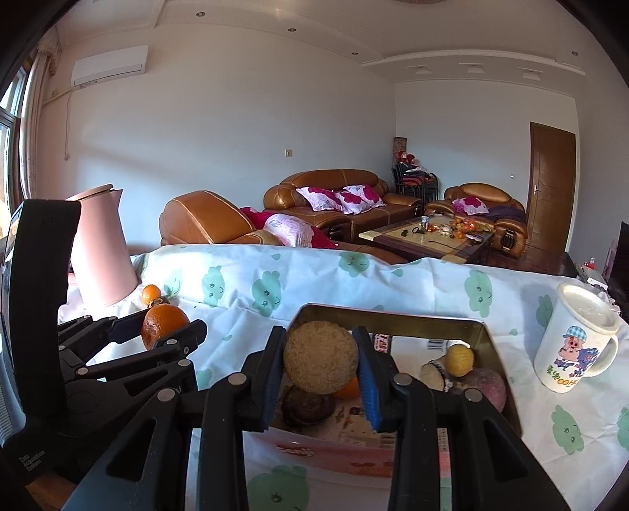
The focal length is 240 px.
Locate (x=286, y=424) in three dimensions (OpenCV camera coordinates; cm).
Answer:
(-2.5, 12.4, 16.6)

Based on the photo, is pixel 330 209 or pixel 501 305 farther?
pixel 330 209

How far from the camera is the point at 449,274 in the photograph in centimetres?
28.2

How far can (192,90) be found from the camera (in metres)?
1.659

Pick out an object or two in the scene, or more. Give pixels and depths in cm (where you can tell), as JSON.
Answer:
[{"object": "yellow fruit", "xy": [459, 360], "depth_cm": 15.8}, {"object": "dark brown fruit", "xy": [307, 407], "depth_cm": 16.1}, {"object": "white cartoon mug", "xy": [578, 340]}, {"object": "rough tan round fruit", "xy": [320, 361], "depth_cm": 9.6}, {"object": "box", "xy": [393, 316], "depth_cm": 23.5}]

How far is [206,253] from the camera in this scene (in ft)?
1.207

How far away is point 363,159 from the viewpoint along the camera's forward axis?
3543 millimetres

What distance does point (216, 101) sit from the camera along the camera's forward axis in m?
1.878

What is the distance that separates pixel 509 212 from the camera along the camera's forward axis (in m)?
2.488

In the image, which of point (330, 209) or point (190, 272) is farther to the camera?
point (330, 209)

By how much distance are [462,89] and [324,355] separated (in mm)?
4822

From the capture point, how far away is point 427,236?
1.662m

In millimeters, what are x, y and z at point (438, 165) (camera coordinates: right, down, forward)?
(2157, -1870, 3594)

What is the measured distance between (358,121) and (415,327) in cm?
391.7

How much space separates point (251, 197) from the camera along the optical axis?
2550 mm

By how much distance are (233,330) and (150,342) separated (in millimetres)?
142

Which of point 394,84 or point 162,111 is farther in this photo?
point 394,84

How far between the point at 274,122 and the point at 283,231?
187.3 centimetres
